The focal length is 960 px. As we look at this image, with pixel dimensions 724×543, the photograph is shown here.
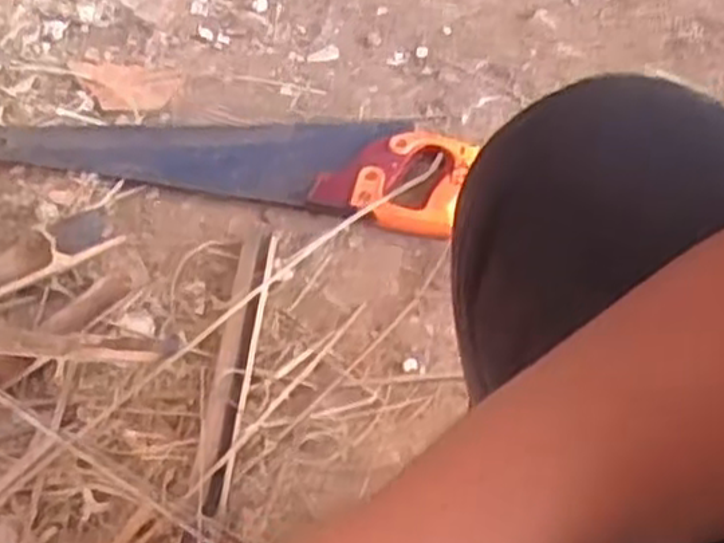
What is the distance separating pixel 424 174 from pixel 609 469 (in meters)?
0.717

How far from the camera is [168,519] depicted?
742mm

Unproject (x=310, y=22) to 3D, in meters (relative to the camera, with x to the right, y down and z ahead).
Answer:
(-0.063, -0.303, 1.161)

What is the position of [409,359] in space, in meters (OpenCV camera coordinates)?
(0.043, 0.080, 0.868)

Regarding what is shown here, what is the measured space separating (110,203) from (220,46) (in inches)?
10.91

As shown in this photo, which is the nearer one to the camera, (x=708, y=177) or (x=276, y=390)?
(x=708, y=177)

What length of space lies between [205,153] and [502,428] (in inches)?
29.46

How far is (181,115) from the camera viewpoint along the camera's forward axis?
1046 mm

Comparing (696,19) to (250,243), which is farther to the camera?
(696,19)

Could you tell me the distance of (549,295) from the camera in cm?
43.1

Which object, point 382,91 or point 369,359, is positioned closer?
point 369,359

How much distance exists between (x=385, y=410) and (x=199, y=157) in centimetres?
34.1

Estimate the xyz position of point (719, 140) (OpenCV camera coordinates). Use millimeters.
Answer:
(163, -60, 445)

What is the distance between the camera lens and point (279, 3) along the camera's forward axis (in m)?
1.186

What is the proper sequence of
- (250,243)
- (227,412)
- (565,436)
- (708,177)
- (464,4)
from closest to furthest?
1. (565,436)
2. (708,177)
3. (227,412)
4. (250,243)
5. (464,4)

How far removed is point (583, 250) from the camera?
0.434 m

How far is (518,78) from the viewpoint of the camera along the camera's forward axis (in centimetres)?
110.1

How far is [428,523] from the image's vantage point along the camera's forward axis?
0.269m

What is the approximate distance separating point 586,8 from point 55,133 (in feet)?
2.222

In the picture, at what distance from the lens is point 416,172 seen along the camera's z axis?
39.92 inches

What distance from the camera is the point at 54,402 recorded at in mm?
818

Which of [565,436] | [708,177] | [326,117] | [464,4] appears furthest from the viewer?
[464,4]

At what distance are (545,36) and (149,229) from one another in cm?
52.9
